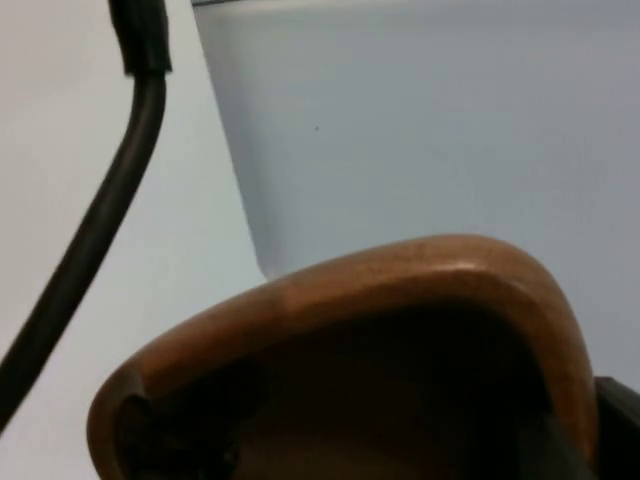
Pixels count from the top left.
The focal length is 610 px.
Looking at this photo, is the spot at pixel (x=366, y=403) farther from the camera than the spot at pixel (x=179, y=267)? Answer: No
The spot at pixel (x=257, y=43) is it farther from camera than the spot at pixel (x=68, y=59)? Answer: Yes
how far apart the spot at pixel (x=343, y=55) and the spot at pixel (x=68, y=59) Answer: 19.9 centimeters
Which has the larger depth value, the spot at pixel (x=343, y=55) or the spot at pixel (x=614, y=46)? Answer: The spot at pixel (x=343, y=55)
